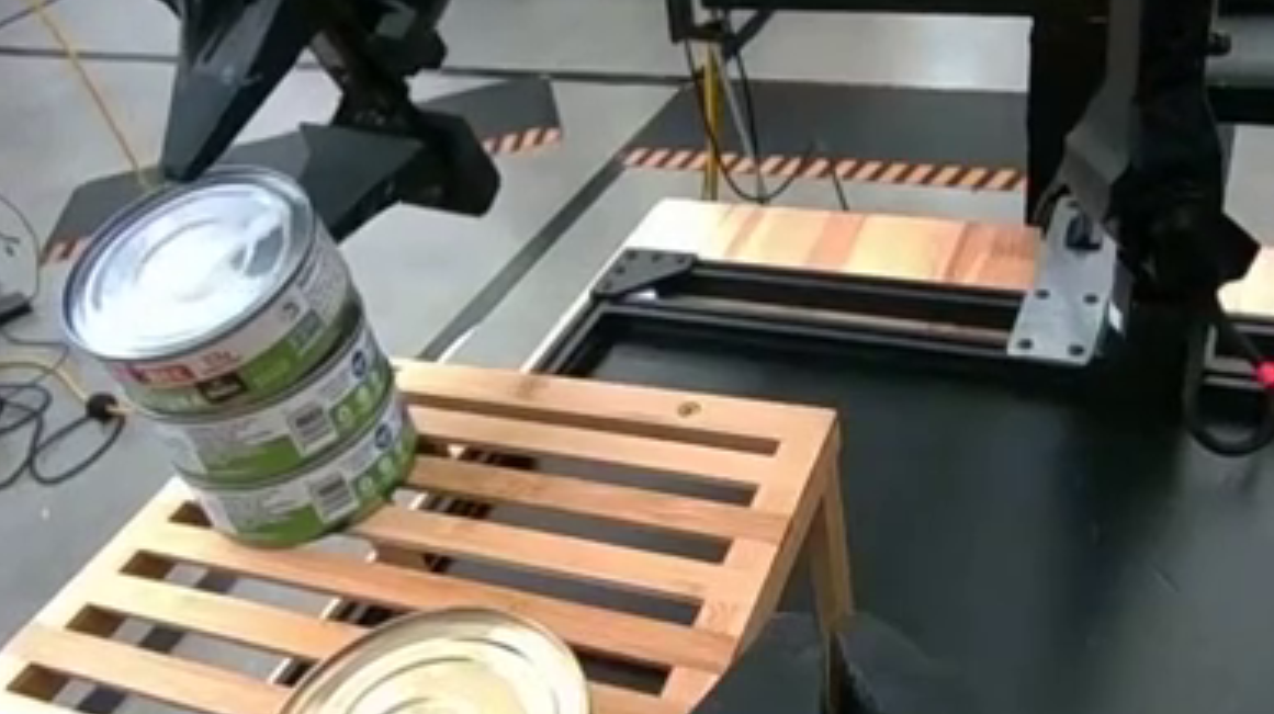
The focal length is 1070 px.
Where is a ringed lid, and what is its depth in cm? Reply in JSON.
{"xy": [185, 264], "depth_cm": 33.6}
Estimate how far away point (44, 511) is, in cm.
203.9
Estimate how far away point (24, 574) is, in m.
1.92
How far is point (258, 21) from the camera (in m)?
0.34
